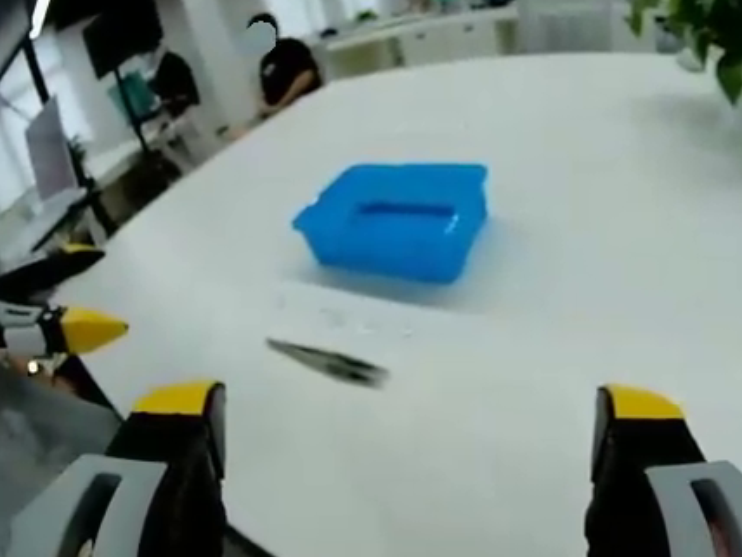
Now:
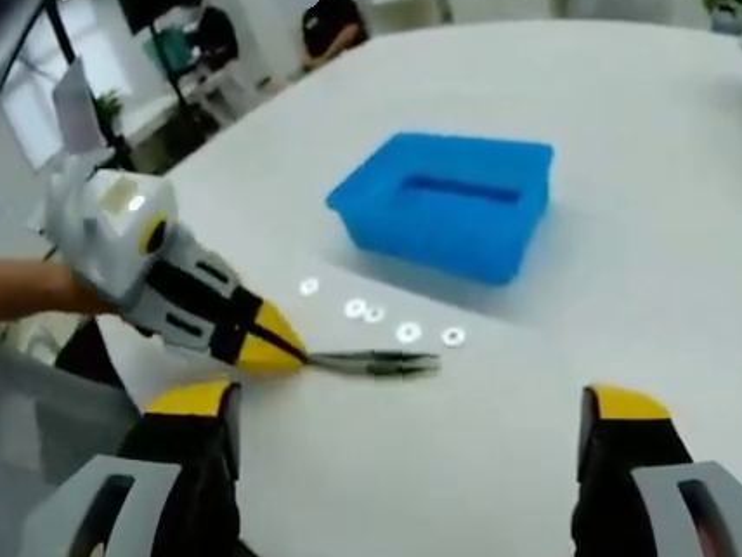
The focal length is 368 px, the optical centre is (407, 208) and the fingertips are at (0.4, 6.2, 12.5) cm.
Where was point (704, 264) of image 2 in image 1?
[635, 253]
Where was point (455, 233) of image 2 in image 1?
[404, 241]
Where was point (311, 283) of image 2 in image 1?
[279, 299]
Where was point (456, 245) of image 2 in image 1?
[406, 252]
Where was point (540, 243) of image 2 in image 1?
[481, 248]
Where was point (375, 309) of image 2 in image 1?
[339, 316]
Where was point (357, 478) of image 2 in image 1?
[333, 464]
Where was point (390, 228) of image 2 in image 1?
[349, 245]
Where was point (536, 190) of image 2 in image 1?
[474, 203]
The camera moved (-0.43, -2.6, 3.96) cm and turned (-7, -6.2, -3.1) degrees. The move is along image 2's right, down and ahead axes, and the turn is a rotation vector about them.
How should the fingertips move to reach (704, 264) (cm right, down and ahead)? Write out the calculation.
In image 1: (635, 253)
Lens distortion: too large to triangulate
Depth by eye: about 21.6 cm
Right of the camera: about 23.4 cm
Down from the camera: about 4.4 cm
From the fingertips = (right, down, depth) - fingertips = (23.4, 4.4, 21.6) - (0.4, 6.2, 12.5) = (23.0, -1.8, 9.1) cm
Is that point where the fingertips would close? no
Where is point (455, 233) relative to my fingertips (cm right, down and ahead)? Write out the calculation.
In image 1: (404, 241)
Lens distortion: small
With the camera's turn undone = (404, 241) rotated by (7, 6.2, 3.1) degrees = (443, 197)
Parallax in y = 197 - 233 = -36 px
Pixels from centre = 197 - 208 = -11 px
Depth = (focal length * move down - pixels from centre * move ahead) / parallax = (368 * (-2.6) - (-11) * 3.96) / (-36) = (-956.8 - (-43.56)) / (-36) = -913.24 / (-36) = 25.4 cm
Right of the camera = (x - centre x) * depth / focal length = (455 - 407) * 25.4 / 368 = 3.3 cm
Down from the camera = (y - centre y) * depth / focal length = (233 - 208) * 25.4 / 368 = 1.7 cm
From the fingertips = (right, down, depth) - fingertips = (3.3, 1.7, 25.4) - (0.4, 6.2, 12.5) = (2.9, -4.5, 12.9) cm
Is that point where the fingertips would close? no
